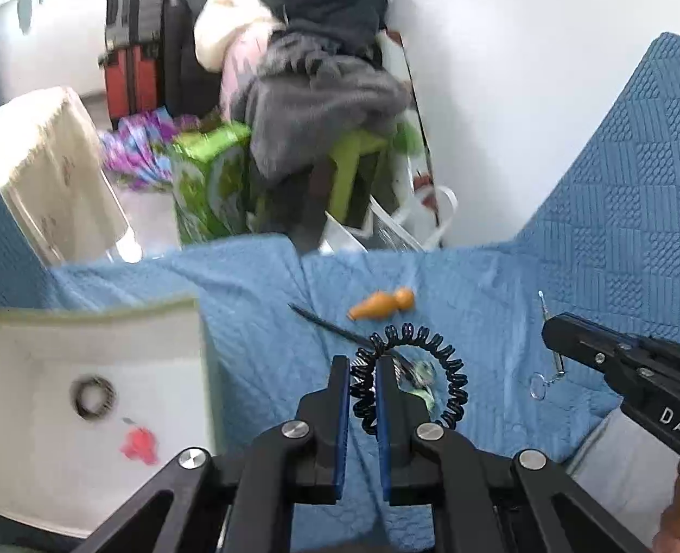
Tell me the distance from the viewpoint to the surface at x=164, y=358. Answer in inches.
11.3 in
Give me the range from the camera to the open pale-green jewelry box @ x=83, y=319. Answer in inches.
8.4 in
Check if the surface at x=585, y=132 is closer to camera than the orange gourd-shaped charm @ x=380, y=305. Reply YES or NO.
NO
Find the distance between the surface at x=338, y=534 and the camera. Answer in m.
0.226 m
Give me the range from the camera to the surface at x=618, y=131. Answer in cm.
31.3 cm
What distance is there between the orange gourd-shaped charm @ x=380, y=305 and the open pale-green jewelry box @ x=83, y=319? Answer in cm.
29.9 cm
